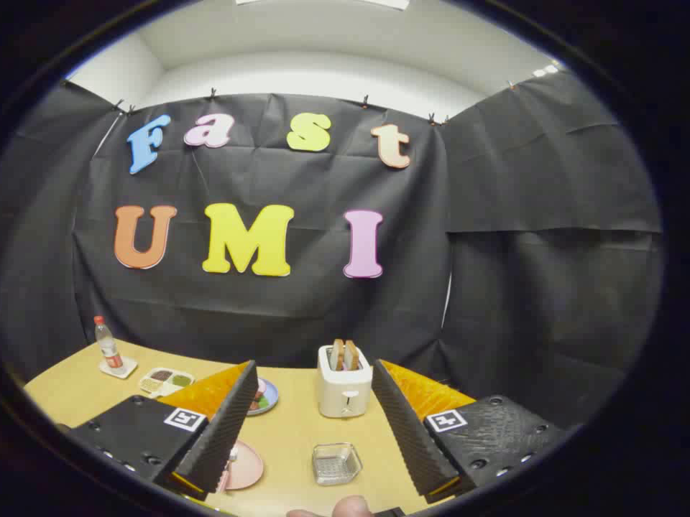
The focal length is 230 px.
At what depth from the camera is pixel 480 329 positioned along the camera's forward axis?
28.67 inches

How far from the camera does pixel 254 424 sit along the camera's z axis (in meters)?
0.383

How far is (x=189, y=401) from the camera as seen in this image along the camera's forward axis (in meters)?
0.069

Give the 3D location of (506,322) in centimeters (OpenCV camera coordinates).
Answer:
(57.4, 24.6, 63.0)

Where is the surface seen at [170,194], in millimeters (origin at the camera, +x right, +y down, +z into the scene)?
(-709, -315, 720)

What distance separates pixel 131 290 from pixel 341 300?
89.8 centimetres

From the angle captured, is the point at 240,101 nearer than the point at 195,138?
No

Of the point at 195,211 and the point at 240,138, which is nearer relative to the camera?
the point at 195,211

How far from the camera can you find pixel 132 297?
635mm

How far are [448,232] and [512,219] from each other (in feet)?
1.107

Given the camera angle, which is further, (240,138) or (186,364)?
(240,138)

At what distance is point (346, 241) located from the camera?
0.904m

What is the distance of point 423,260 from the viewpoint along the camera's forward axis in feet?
3.061

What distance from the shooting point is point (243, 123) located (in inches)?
32.49

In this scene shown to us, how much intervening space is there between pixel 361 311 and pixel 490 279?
533mm

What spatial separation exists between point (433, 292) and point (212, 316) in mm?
894

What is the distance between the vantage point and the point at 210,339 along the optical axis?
2.402 feet

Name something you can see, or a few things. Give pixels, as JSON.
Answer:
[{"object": "bench", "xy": [291, 439]}]
